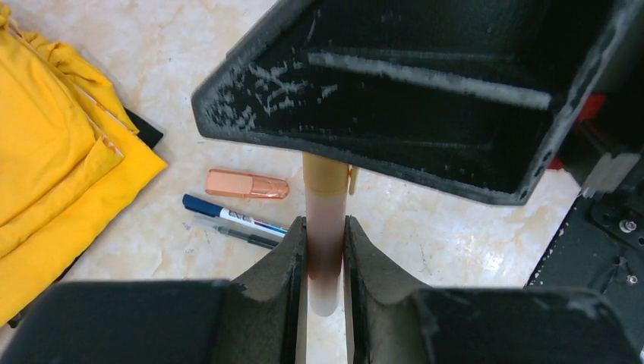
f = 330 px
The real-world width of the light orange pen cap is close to 2.5 centimetres.
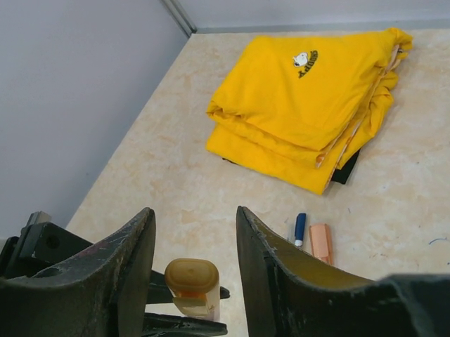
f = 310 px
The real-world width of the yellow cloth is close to 27.5 centimetres.
